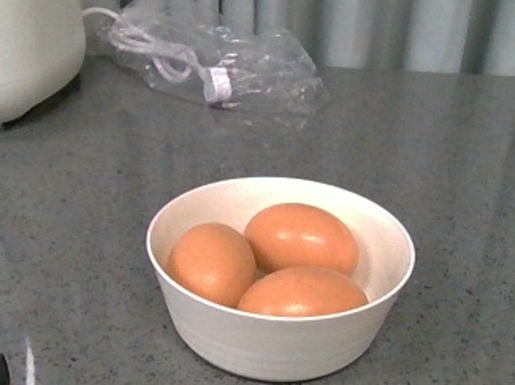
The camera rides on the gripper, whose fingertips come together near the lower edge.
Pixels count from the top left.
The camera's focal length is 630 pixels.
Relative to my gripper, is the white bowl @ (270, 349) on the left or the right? right
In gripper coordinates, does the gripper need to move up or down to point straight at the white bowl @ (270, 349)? down
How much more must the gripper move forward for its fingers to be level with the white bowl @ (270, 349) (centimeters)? 11.7
